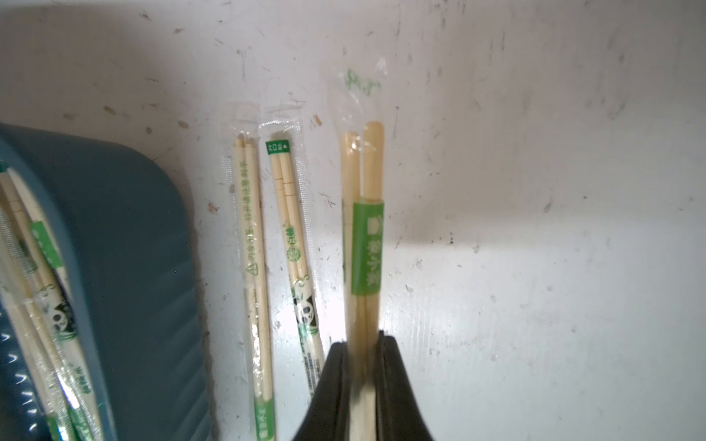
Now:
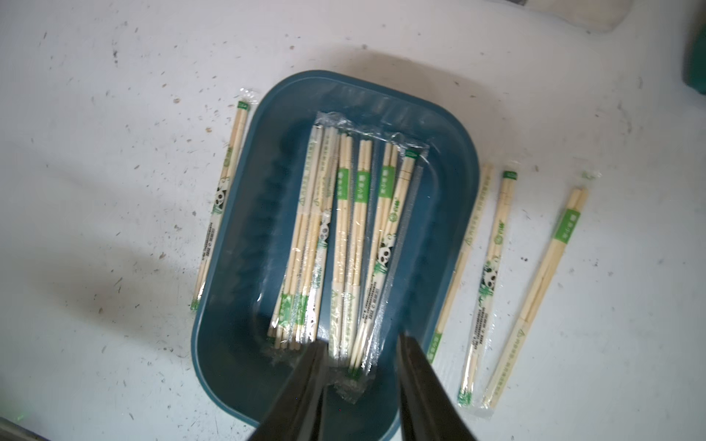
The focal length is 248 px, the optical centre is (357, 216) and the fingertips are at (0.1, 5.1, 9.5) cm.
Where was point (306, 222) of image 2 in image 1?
[19, 318]
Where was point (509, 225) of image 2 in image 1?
[307, 225]
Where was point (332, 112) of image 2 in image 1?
out of view
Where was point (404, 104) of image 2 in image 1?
out of view
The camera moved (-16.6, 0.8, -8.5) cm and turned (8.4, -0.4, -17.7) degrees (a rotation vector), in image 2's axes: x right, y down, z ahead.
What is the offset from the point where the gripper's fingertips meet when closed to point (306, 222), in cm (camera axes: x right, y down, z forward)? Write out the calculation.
Match in image 1: (19, 318)
Lens distortion: small
With the camera's turn undone = (19, 318) rotated by (-8.4, 0.4, 17.7) degrees = (-11, 247)
Parallax in x = -11 - 306 = -317 px
Pixels from centre = -11 - 357 = -368 px
Depth = (focal length × move right - pixels from centre × move ahead) / parallax = (248 × (-16.6) - (-368) × (-8.5)) / (-317) = (-4116.8 - 3128) / (-317) = -7244.8 / (-317) = 22.9 cm
Right of the camera = (x - centre x) × depth / focal length = (306 - 357) × 22.9 / 248 = -4.7 cm
Down from the camera = (y - centre y) × depth / focal length = (222 - 216) × 22.9 / 248 = 0.6 cm
From the fingertips = (right, down, depth) - fingertips = (-4.7, 0.6, 22.9) - (0.1, 5.1, 9.5) = (-4.8, -4.5, 13.4) cm
If I closed now, would that point be between the fingertips? no
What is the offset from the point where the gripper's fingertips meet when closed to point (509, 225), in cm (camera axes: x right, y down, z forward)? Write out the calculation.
Match in image 1: (307, 225)
Lens distortion: small
With the camera's turn undone = (307, 225) rotated by (-8.4, 0.4, 17.7) degrees = (302, 246)
Parallax in x = 302 - 509 = -207 px
Pixels from centre = 302 - 357 = -55 px
Depth = (focal length × move right - pixels from centre × move ahead) / parallax = (248 × (-16.6) - (-55) × (-8.5)) / (-207) = (-4116.8 - 467.5) / (-207) = -4584.3 / (-207) = 22.1 cm
Right of the camera = (x - centre x) × depth / focal length = (509 - 357) × 22.1 / 248 = 13.5 cm
Down from the camera = (y - centre y) × depth / focal length = (225 - 216) × 22.1 / 248 = 0.8 cm
From the fingertips = (right, down, depth) - fingertips = (13.5, 0.8, 22.1) - (0.1, 5.1, 9.5) = (13.4, -4.3, 12.6) cm
If I closed now, would that point be between the fingertips? no
